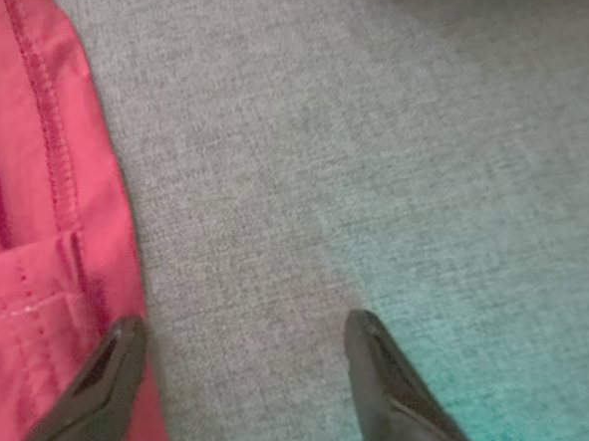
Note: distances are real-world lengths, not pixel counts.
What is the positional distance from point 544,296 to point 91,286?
0.305ft

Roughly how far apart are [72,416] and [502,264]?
87 millimetres

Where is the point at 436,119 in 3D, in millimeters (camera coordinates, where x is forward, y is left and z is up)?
(120, -32, 22)

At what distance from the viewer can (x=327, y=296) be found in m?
0.102

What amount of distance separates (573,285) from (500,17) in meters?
0.069

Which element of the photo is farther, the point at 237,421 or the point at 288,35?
the point at 288,35

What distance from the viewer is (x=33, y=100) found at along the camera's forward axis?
0.394ft

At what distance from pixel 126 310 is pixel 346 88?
0.239 ft

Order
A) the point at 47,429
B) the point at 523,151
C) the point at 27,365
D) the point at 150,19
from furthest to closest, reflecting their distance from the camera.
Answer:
the point at 150,19 → the point at 523,151 → the point at 27,365 → the point at 47,429

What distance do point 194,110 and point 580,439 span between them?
4.21 inches

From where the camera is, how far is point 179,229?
0.355 ft

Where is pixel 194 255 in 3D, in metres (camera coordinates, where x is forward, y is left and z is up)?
(0.106, 0.022, -0.008)

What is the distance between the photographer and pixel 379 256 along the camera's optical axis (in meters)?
0.106

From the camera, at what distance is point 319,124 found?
12.0cm

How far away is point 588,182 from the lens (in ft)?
0.371

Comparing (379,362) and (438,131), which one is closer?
(379,362)

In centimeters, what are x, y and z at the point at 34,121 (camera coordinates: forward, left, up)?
(11.7, 6.3, 2.4)

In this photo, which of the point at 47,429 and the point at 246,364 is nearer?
the point at 47,429

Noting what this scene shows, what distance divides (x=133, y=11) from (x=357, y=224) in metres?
0.087

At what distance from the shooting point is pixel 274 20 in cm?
13.4

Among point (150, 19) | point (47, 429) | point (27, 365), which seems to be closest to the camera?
point (47, 429)

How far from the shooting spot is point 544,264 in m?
0.105

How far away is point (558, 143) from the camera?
11.7 centimetres
